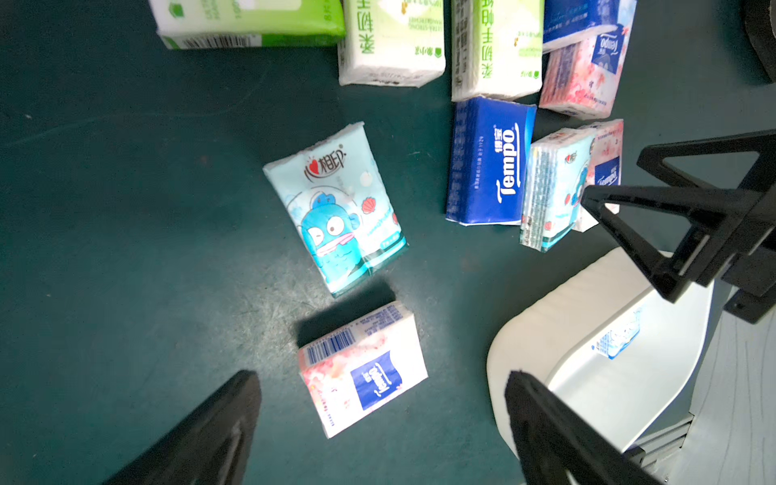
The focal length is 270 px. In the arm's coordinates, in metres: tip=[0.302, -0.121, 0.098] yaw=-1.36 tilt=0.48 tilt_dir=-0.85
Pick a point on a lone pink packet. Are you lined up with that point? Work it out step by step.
Lone pink packet: pixel (361, 369)
Spot straight below the gripper: (327, 289)
Gap right in the picture ≈ 0.011 m
Gap up in the picture ≈ -0.038 m
Picture right, in the arm's axes = (cos(yaw), sin(yaw)) = (cos(-1.36), sin(-1.36)) = (0.209, -0.978)
Picture up, in the arm's axes = (-sin(yaw), cos(yaw)) = (0.978, 0.209)
Move = gap right × picture right + gap up × picture up = 0.011 × (0.209, -0.978) + (-0.038) × (0.978, 0.209) = (-0.035, -0.019) m
New position = tip + move = (0.302, -0.121) + (-0.035, -0.019) = (0.267, -0.140) m
Length of the move = √((-0.035)² + (-0.019)²) = 0.040 m
Lined up (within 0.02 m)? 0.040 ≥ 0.02, so no
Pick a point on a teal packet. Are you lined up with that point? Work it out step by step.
Teal packet: pixel (336, 210)
Spot straight below the gripper: (327, 289)
Gap right in the picture ≈ 0.001 m
Gap up in the picture ≈ 0.051 m
Picture right, in the arm's axes = (cos(yaw), sin(yaw)) = (cos(-1.36), sin(-1.36)) = (0.209, -0.978)
Picture up, in the arm's axes = (-sin(yaw), cos(yaw)) = (0.978, 0.209)
Move = gap right × picture right + gap up × picture up = 0.001 × (0.209, -0.978) + 0.051 × (0.978, 0.209) = (0.050, 0.010) m
New position = tip + move = (0.302, -0.121) + (0.050, 0.010) = (0.352, -0.111) m
Length of the move = √(0.050² + 0.010²) = 0.051 m
Lined up (within 0.02 m)? 0.051 ≥ 0.02, so no
